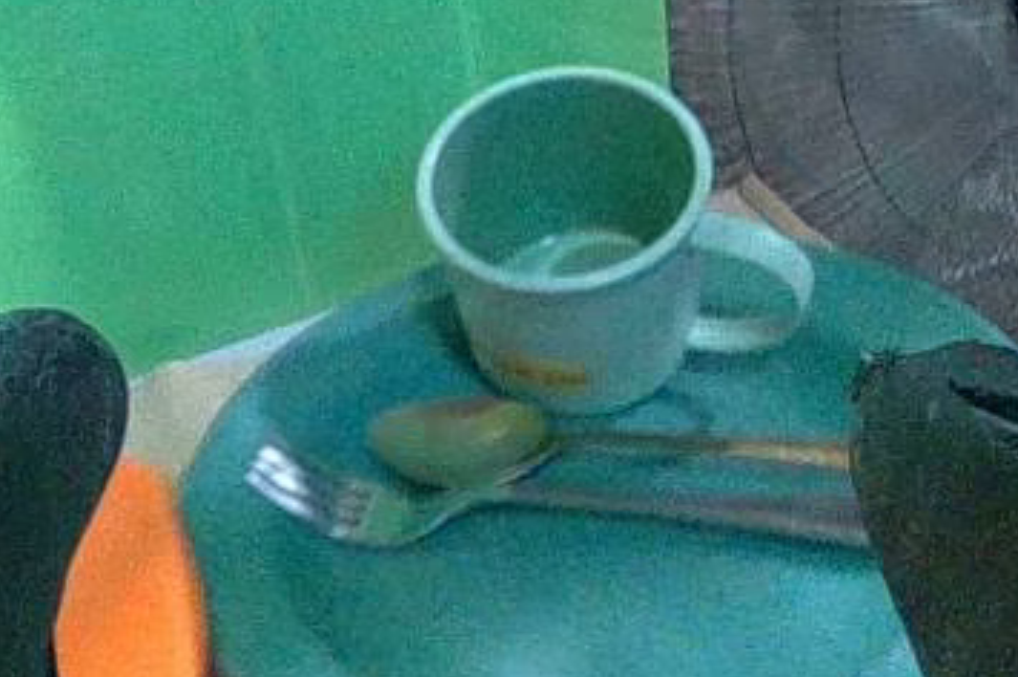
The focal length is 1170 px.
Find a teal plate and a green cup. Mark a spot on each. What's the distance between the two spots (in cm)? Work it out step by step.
Teal plate: pixel (592, 669), depth ≈ 27.7 cm
Green cup: pixel (566, 182), depth ≈ 35.9 cm
Offset in the image plane ≈ 12.3 cm
Depth offset = 35.9 - 27.7 = 8.2 cm
Distance = √(offset in the image plane² + depth offset²) = √(12.3² + 8.2²) = 14.8 cm
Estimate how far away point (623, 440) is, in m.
0.324
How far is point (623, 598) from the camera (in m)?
0.292
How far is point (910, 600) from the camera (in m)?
0.091
